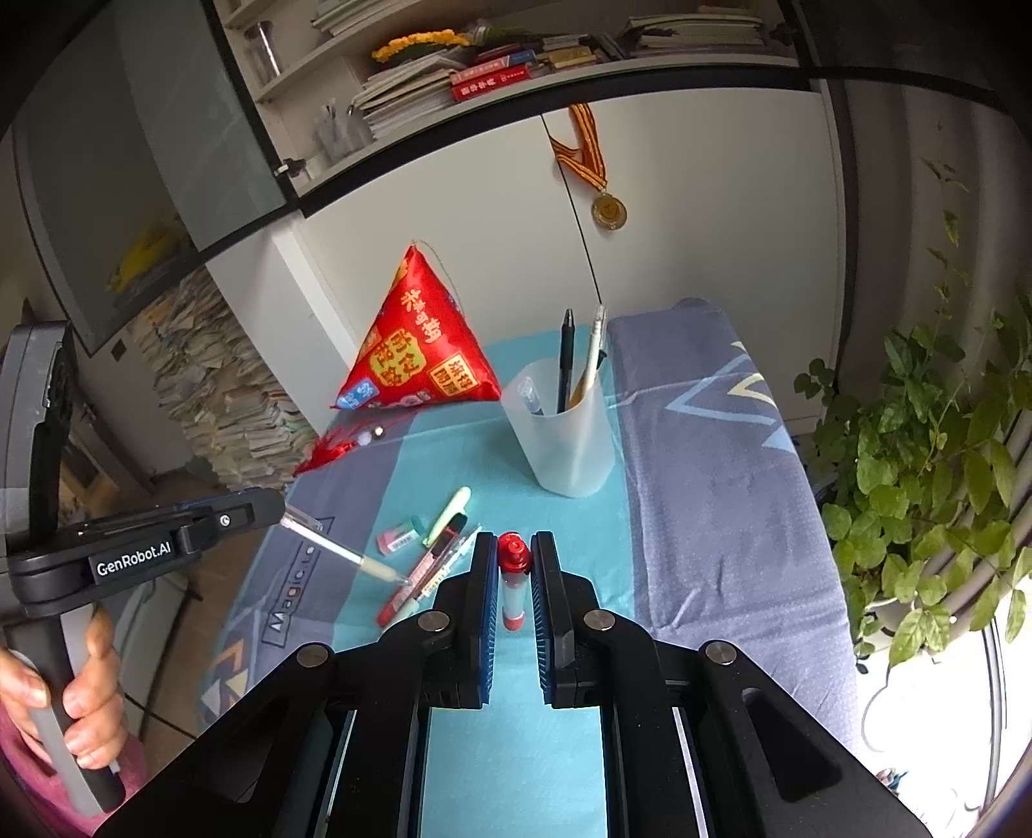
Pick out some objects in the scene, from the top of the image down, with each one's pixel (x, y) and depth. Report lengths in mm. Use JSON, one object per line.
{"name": "gold medal", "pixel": [608, 212], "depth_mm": 572}
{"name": "black pen", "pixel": [567, 331], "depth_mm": 291}
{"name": "translucent plastic pen cup", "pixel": [570, 453], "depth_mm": 294}
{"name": "light green highlighter", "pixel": [457, 505], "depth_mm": 358}
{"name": "pink eraser", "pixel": [393, 539], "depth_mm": 349}

